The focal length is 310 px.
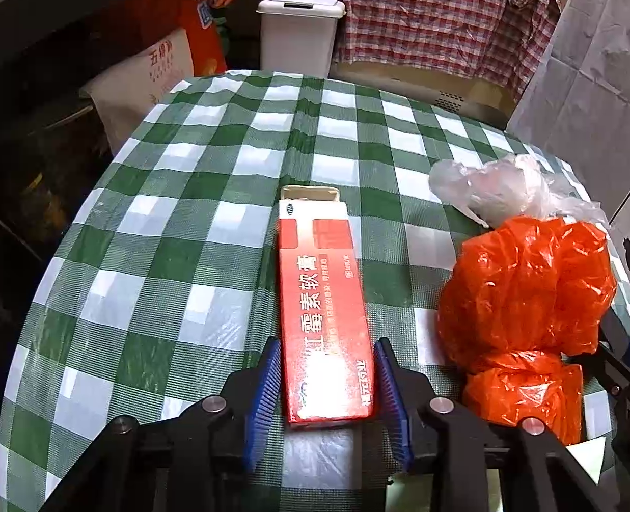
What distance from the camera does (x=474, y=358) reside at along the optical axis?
0.116 meters

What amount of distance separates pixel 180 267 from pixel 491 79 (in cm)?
108.8

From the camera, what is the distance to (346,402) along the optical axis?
101 millimetres

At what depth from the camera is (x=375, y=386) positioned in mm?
105

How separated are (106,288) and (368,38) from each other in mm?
924

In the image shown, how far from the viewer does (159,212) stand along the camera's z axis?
174 mm

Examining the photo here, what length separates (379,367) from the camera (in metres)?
0.104

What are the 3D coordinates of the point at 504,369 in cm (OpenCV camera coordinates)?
(7.3, 4.3, 9.9)

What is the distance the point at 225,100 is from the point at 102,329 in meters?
0.222

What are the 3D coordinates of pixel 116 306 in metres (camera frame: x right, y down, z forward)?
(-0.102, 0.025, 0.136)

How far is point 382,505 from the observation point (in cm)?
9.7

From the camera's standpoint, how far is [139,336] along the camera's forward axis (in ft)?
0.425

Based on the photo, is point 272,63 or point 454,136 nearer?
point 454,136

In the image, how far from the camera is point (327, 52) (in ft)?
2.133

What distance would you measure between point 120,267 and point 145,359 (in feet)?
0.184

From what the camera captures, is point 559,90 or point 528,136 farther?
point 528,136

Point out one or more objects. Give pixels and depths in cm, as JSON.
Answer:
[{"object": "green checked tablecloth", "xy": [175, 199], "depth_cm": 18.1}, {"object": "red ointment box", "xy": [321, 312], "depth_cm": 12.1}, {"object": "white lidded bin", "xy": [300, 31], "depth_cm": 58.1}, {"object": "crumpled orange plastic bag", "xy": [522, 291], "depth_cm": 9.7}]

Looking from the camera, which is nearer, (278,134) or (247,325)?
(247,325)
